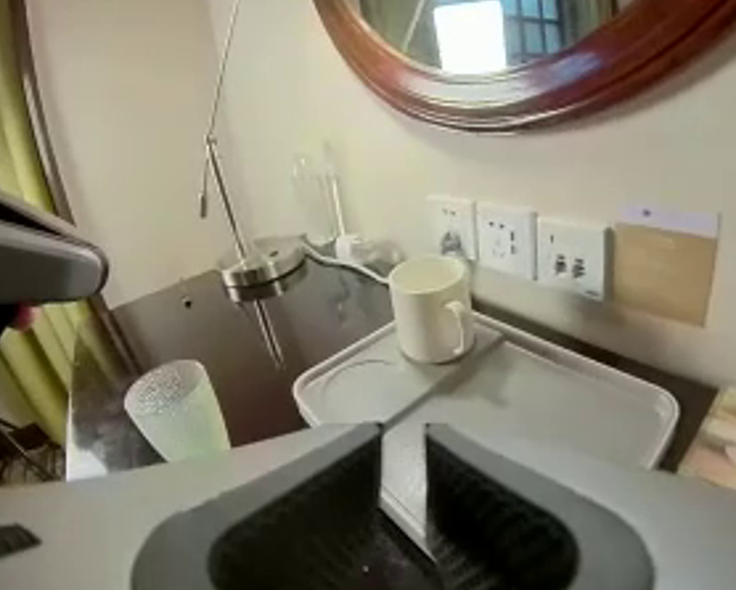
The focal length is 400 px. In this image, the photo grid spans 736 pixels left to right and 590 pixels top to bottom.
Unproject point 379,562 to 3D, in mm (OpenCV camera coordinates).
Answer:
(5, 199, 277)

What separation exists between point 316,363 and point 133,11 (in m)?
1.285

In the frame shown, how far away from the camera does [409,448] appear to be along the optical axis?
34.9 cm

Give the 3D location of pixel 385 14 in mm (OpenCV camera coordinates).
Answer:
(17, -399, 479)

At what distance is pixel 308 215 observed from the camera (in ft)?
2.790

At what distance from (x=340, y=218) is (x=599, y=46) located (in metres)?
0.656

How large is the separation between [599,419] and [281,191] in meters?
0.978

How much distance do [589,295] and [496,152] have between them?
0.664 feet

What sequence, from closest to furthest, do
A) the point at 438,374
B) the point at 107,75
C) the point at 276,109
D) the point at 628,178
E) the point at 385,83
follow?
the point at 628,178, the point at 438,374, the point at 385,83, the point at 276,109, the point at 107,75

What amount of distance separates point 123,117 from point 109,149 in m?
0.109

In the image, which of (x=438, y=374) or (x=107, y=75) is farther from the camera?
(x=107, y=75)

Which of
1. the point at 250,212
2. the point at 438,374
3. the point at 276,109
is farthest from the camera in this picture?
the point at 250,212

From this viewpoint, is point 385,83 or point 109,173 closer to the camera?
point 385,83

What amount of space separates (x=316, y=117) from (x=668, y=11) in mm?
695

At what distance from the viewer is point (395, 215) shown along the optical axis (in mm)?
679

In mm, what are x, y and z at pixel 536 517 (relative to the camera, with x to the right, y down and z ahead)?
(32, 45, 72)

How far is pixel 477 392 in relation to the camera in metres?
0.385

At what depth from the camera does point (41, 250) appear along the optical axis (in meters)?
0.146

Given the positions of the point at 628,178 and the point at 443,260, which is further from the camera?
the point at 443,260

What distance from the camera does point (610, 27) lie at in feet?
0.824

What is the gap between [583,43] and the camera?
0.914 feet

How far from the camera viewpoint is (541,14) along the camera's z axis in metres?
0.302

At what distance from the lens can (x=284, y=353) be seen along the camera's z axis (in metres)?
0.540
